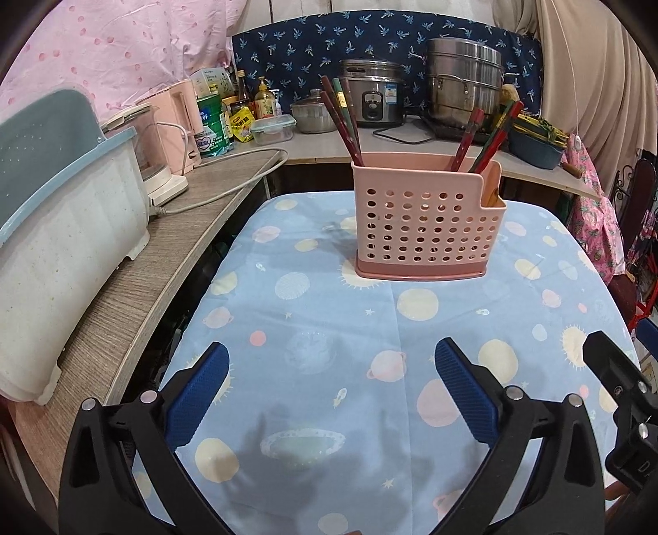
From where the picture was taken, the pink perforated utensil holder seen at (x=423, y=222) is about 256 millimetres away.
Relative to the camera, the wooden counter seen at (x=136, y=296) sits at a depth of 239 millimetres.
The depth of point (x=419, y=340) is 247 millimetres.
